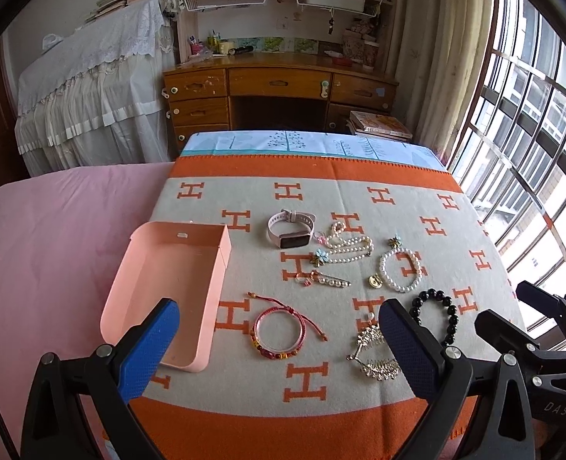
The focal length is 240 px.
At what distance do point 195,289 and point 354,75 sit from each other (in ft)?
3.680

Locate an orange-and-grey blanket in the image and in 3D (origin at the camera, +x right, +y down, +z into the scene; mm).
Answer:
(355, 412), at (80, 196, 192)

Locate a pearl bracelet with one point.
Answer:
[399, 271]

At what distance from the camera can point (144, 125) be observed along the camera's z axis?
3.358 ft

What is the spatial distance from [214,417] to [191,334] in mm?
102

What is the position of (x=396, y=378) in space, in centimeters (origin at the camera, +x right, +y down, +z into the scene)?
(13.4, 17.2, 21.4)

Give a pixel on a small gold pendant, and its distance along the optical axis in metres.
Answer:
(374, 281), 0.296 metres

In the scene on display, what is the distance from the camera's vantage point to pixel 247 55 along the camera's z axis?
108.9cm

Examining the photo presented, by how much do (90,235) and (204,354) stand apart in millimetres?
517

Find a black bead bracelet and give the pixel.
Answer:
(437,315)

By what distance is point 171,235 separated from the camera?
30.4 cm

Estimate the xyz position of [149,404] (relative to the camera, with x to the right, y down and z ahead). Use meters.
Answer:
(-0.149, 0.196, 0.181)

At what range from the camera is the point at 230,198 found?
0.390 metres

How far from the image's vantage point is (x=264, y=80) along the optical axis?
968 mm

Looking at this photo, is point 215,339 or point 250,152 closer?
point 215,339

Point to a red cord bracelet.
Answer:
(277, 335)

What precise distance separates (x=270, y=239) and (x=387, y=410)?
0.276 meters

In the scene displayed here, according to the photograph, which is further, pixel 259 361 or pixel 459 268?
pixel 459 268

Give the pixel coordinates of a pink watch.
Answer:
[291,228]

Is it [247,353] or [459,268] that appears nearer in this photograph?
[247,353]

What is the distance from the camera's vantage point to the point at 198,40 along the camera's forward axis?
3.486ft

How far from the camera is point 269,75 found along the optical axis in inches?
37.22

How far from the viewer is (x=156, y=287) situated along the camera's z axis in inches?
10.83
